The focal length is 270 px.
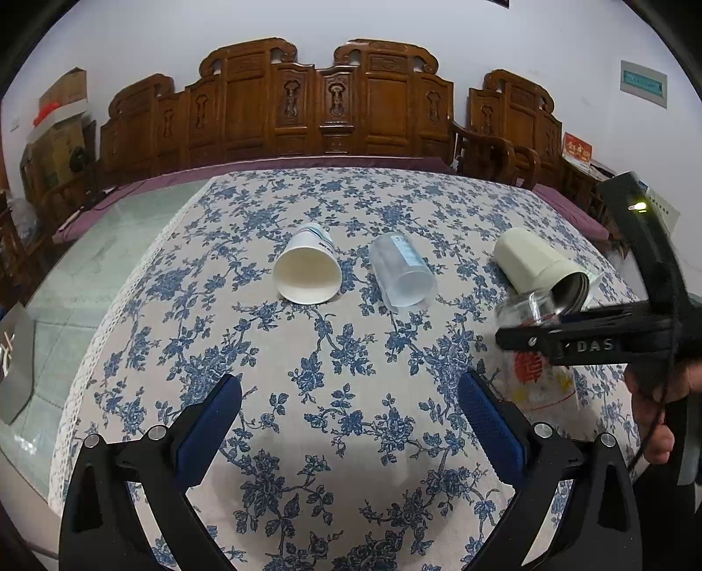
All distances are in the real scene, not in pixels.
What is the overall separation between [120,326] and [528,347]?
418 mm

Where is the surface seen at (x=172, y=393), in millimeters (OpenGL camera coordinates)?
(-163, -87, -197)

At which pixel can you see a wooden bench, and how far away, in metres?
[325, 110], 1.058 metres

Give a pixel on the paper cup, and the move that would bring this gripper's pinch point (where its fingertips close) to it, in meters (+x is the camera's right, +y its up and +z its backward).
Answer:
(307, 270), offset (-0.043, 0.063, -0.138)

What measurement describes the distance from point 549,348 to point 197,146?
155.0 centimetres

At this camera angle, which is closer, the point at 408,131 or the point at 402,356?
the point at 402,356

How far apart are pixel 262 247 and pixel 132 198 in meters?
0.625

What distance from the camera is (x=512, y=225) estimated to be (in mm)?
476

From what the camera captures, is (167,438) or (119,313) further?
(119,313)

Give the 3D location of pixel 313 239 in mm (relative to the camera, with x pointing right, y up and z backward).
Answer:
(-39, 61, -272)

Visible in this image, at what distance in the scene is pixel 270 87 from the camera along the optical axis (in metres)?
0.969

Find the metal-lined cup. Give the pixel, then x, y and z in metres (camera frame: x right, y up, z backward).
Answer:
(542, 270), at (0.213, 0.031, -0.245)

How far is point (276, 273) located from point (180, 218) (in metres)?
0.342

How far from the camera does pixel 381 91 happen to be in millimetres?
1018

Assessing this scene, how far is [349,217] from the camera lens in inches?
17.27

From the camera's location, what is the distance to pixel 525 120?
1044 millimetres

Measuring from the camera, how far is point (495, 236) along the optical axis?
0.428 m

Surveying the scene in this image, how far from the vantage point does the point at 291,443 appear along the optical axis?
0.592ft

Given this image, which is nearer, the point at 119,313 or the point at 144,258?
the point at 119,313

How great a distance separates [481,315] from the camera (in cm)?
28.7

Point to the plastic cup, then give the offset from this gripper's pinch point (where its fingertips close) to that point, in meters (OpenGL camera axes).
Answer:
[404,275], offset (0.053, 0.058, -0.133)
